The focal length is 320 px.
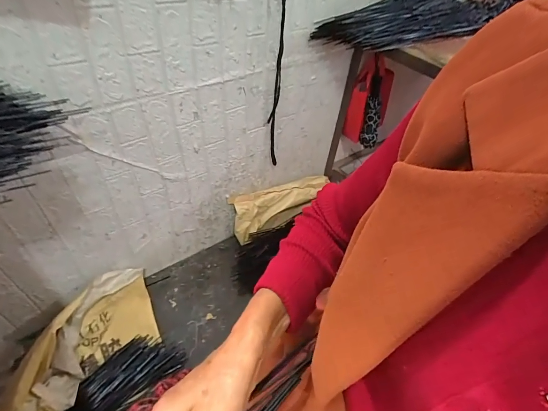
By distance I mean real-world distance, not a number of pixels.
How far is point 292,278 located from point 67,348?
2.999ft

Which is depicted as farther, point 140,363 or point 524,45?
point 140,363

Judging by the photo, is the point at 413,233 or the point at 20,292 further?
the point at 20,292

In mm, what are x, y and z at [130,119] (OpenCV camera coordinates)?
(-368, -220, 827)

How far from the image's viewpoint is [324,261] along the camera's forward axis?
0.369 metres

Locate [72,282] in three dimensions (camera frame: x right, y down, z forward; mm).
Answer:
(-656, 251, 1048)

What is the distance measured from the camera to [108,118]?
2.601 ft

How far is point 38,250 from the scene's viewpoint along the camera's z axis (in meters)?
0.903

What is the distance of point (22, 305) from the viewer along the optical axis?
99.2 centimetres

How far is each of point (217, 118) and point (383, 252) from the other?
0.864 metres

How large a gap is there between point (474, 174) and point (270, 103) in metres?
0.948

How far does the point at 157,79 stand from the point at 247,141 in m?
0.379

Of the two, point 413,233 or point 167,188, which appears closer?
point 413,233

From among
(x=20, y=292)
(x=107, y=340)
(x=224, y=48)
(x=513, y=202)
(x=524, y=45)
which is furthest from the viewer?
(x=107, y=340)

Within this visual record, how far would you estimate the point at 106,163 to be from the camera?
862 mm

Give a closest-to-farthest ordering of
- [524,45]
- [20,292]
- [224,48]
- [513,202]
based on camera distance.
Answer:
[513,202], [524,45], [224,48], [20,292]

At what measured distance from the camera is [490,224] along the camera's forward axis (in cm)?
14.3

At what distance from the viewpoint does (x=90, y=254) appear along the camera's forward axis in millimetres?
1025

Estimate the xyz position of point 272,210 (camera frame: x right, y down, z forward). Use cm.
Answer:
(-0.5, 2.2, 131.5)

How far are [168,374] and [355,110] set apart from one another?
1124 millimetres

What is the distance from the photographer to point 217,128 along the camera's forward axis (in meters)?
1.000

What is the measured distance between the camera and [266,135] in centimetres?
114.4

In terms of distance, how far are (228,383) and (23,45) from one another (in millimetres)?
723
